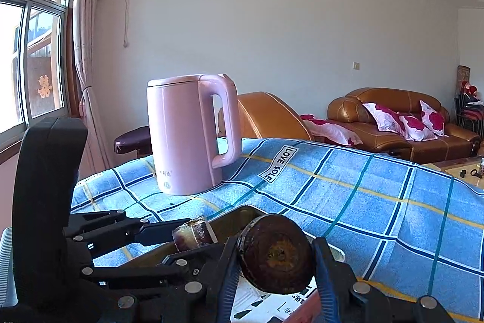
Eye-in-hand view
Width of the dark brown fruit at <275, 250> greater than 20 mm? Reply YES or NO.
YES

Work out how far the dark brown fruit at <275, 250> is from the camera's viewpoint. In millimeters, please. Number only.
103

